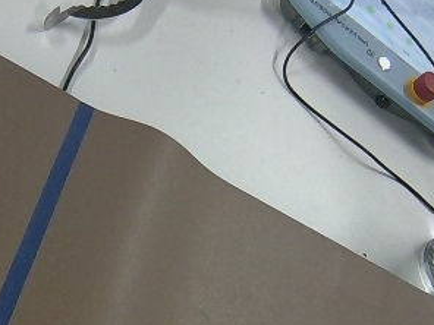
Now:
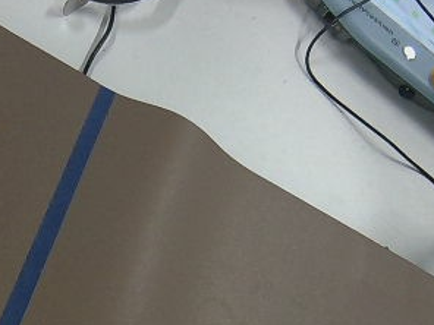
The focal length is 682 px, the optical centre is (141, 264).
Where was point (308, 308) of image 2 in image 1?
[286, 316]
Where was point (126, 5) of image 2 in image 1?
[106, 19]
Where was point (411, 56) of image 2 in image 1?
[386, 66]
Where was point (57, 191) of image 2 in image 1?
[39, 205]
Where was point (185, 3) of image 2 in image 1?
[164, 17]
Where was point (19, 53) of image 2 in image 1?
[0, 71]
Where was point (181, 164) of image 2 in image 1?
[159, 177]
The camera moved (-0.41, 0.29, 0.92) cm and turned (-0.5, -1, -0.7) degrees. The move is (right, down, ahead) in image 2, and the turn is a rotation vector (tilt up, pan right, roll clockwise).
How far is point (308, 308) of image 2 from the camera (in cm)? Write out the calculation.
Match in image 1: (286, 316)
Lens distortion: small
With the camera's turn undone = (286, 316) rotated by (0.5, 1, 0.7) degrees = (298, 312)
Parallax in x = 298 - 308 = -10 px
Pixels from centre = 298 - 141 = 157 px
Depth = (focal length · move right - pixels from centre · move ahead) / parallax = (682 · (-0.41) - 157 · 0.92) / (-10) = (-279.62 - 144.44) / (-10) = -424.06 / (-10) = 42.4 cm
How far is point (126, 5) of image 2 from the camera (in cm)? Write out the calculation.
Match in image 1: (106, 19)
Lens distortion: small
With the camera's turn undone = (106, 19) rotated by (0.5, 1, 0.7) degrees = (121, 12)
Parallax in y = 12 - 5 = 7 px, too small to triangulate
Depth ≈ 58.1 cm
